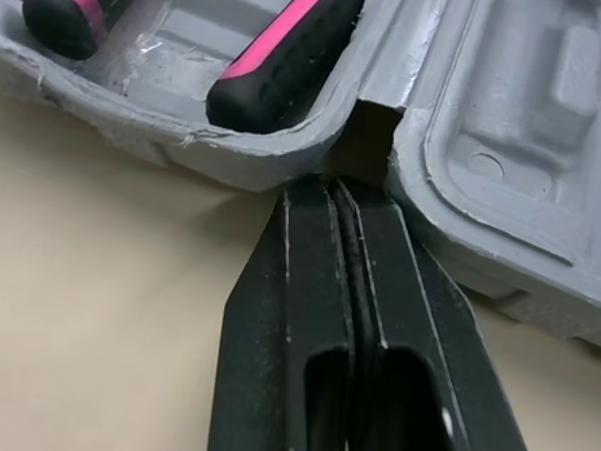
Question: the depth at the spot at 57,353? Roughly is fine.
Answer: 9cm.

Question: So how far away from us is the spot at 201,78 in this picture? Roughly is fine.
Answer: 10cm.

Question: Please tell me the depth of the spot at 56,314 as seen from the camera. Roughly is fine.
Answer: 9cm.

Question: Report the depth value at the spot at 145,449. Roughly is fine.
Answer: 8cm.

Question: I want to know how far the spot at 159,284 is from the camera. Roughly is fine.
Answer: 9cm.

